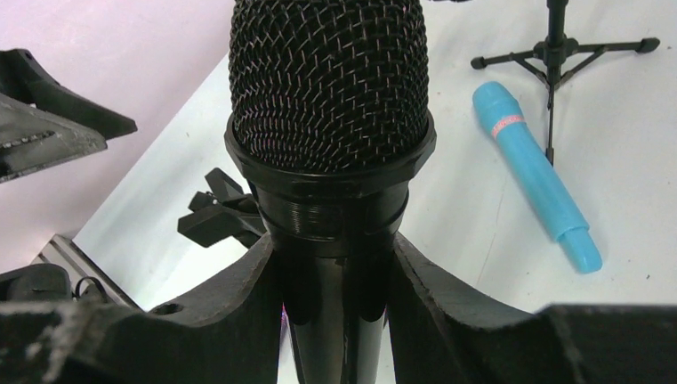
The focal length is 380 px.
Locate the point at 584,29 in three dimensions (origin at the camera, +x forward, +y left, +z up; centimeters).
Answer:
(48.6, -31.4, 20.7)

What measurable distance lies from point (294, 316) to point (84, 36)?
2.534 ft

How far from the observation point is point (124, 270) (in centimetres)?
59.7

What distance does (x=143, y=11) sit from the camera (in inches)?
28.93

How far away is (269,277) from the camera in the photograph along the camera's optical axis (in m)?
0.104

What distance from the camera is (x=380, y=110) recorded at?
0.076m

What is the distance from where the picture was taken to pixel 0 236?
665 millimetres

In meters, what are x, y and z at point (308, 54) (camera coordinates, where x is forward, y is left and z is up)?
(0.072, 0.006, 0.026)

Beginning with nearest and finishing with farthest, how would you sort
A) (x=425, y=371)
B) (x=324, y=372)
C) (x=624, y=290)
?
(x=425, y=371)
(x=324, y=372)
(x=624, y=290)

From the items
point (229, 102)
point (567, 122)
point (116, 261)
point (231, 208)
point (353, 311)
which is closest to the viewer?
point (353, 311)

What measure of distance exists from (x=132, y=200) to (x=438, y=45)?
0.584m

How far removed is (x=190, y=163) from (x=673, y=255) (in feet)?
2.157

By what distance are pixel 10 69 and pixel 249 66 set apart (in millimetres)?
394

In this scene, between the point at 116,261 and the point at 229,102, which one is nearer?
the point at 116,261

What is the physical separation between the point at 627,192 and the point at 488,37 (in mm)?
292

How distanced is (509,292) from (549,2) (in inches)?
11.06

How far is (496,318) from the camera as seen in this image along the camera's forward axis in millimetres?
66

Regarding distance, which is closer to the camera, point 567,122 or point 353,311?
point 353,311

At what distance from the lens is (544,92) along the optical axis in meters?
0.462

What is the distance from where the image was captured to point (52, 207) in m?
0.713

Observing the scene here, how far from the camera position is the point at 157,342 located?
1.72 inches

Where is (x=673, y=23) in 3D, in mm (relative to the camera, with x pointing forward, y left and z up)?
(439, -386, 194)

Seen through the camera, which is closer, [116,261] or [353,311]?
[353,311]
